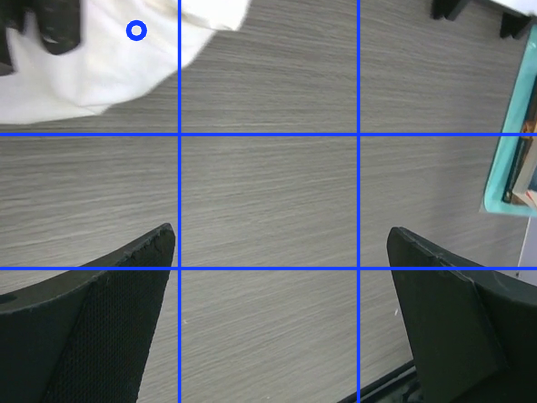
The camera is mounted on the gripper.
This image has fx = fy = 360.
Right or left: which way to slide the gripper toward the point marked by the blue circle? left
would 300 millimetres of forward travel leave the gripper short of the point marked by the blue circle no
